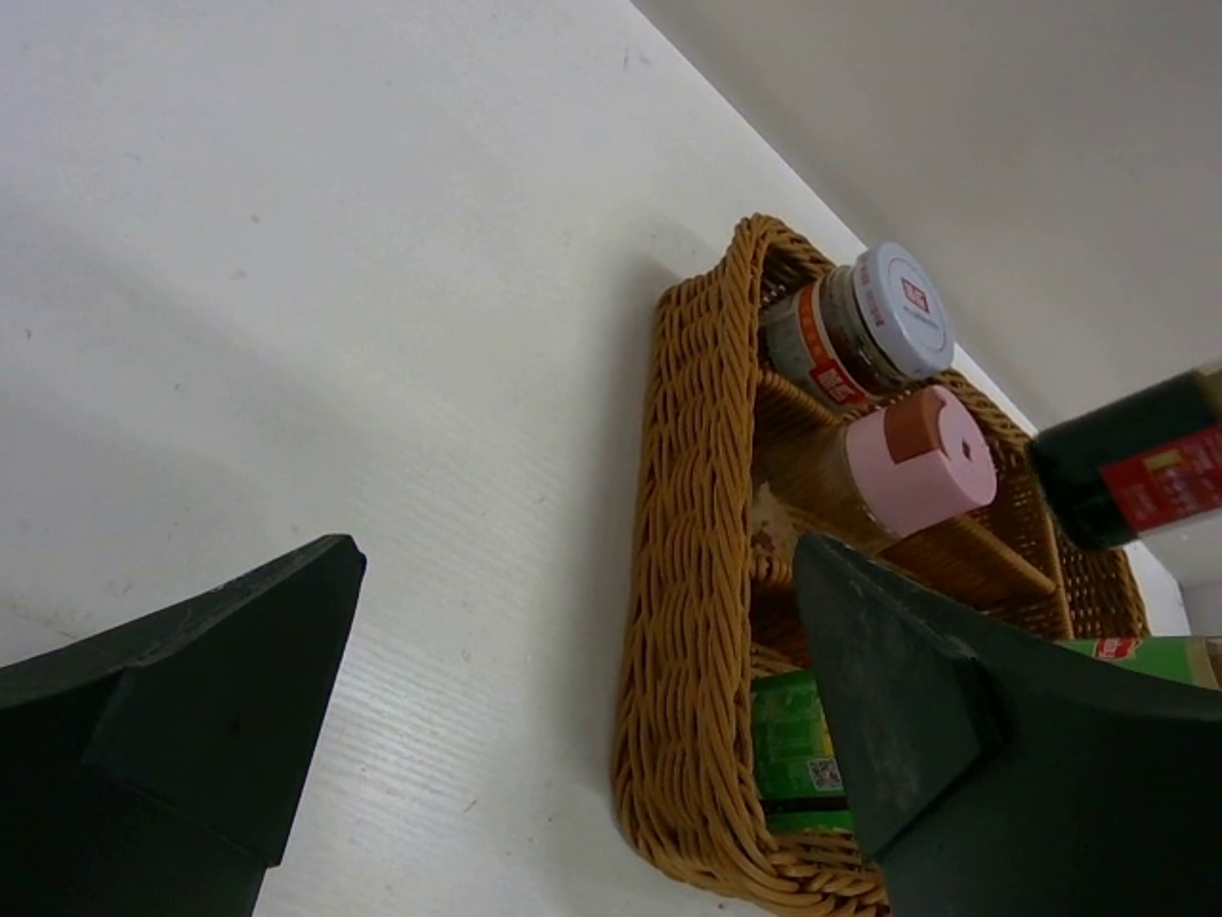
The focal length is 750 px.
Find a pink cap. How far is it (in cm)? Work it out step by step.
Pixel: (923, 463)
Opposite edges: (897, 404), (944, 521)
Span in the image = sqrt((944 - 897)^2 + (521 - 404)^2) = 126 px
Physical span: about 4.4 cm
Depth = focal length * physical span / span in the image = 750 * 4.4 / 126 = 26.2 cm
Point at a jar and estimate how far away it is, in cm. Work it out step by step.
Pixel: (875, 478)
Opposite edges: (786, 505), (985, 445)
Span in the image = sqrt((985 - 786)^2 + (505 - 445)^2) = 208 px
Physical span: about 7.6 cm
Depth = focal length * physical span / span in the image = 750 * 7.6 / 208 = 27.4 cm
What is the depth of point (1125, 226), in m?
0.553
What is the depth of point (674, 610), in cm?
26.6
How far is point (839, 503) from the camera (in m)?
0.278
